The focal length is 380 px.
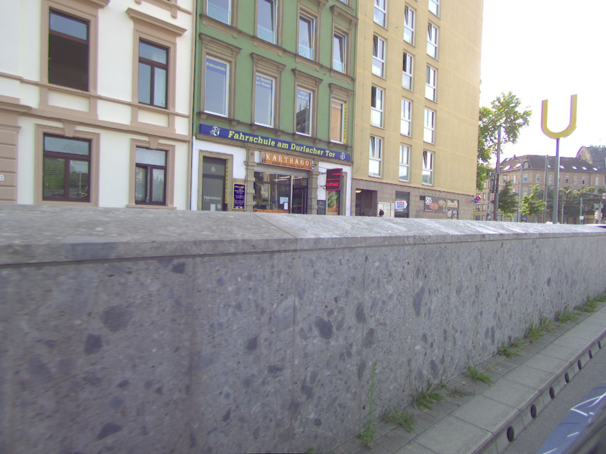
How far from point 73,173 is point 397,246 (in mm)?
11429

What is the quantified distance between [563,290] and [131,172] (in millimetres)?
11661

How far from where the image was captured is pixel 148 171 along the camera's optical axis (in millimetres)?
12874

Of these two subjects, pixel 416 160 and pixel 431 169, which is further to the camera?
pixel 431 169

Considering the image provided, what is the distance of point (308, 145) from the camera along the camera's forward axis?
17459 mm

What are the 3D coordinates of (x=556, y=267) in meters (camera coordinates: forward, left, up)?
(5.36, -3.46, -0.53)

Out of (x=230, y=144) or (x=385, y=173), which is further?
(x=385, y=173)

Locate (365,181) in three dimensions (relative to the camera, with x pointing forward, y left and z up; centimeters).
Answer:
(2057, -335, 237)

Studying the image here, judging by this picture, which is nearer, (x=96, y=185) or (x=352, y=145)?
(x=96, y=185)

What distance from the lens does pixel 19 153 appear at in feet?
32.6

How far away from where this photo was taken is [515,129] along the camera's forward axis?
44.3 metres

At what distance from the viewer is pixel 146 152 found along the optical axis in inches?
502

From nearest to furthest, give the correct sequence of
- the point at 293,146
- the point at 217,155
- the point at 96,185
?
the point at 96,185
the point at 217,155
the point at 293,146

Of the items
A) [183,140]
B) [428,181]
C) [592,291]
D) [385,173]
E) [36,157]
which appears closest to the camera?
[592,291]

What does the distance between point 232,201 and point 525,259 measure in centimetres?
1172

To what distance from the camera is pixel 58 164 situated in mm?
10743

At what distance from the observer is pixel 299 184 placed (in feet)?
58.3

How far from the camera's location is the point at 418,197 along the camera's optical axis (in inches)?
966

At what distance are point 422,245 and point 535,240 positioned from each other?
2.67m

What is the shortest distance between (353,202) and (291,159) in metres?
4.92

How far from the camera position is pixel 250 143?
1504cm

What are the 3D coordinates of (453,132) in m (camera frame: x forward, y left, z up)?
(27.24, -10.58, 6.41)

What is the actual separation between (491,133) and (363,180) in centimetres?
3124
